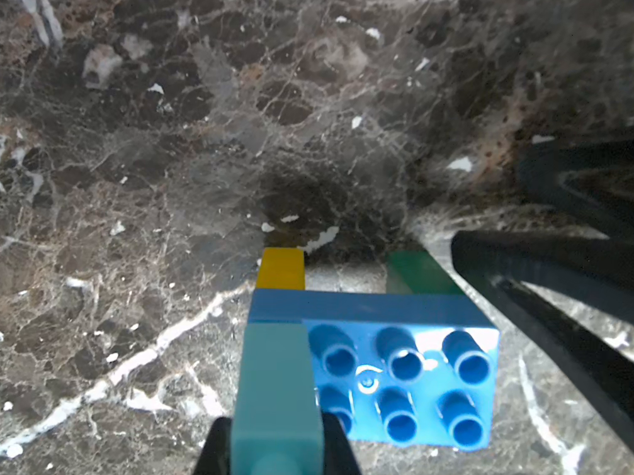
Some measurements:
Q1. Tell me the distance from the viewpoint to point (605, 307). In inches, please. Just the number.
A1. 4.0

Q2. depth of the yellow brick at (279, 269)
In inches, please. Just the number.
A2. 5.7

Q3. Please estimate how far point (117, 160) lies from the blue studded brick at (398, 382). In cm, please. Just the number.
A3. 12.2

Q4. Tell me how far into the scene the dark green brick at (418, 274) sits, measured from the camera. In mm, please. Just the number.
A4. 146

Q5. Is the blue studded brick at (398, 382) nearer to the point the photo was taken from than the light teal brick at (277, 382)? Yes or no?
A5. no

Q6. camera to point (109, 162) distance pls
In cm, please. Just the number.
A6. 15.4

